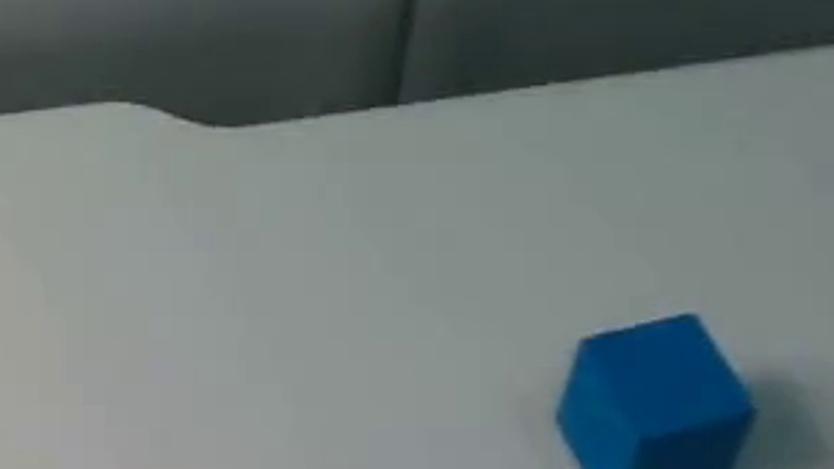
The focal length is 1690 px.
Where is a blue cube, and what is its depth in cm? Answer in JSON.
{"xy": [653, 412], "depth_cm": 61.3}
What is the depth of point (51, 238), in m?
0.730
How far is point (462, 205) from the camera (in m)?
0.761
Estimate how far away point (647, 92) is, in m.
0.824
